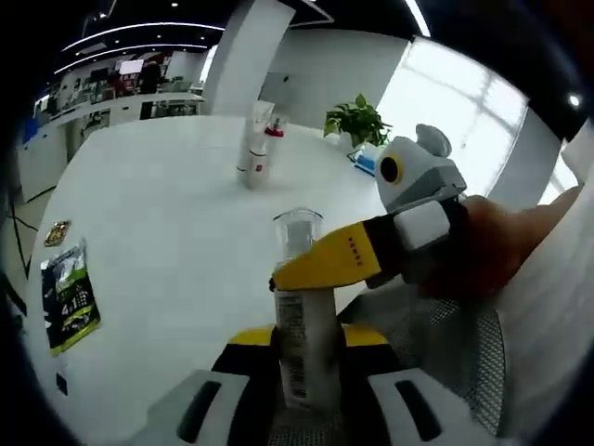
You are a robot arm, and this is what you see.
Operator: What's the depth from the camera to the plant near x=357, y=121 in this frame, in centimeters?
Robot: 94.9 centimeters
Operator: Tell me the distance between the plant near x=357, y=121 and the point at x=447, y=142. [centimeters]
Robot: 99.7 centimeters
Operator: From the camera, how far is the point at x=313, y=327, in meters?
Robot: 0.095 meters
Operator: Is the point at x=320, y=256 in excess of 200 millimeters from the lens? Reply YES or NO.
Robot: NO
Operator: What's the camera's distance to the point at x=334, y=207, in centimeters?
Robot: 48.1 centimeters
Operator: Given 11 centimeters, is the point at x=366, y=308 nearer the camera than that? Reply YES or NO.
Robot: NO
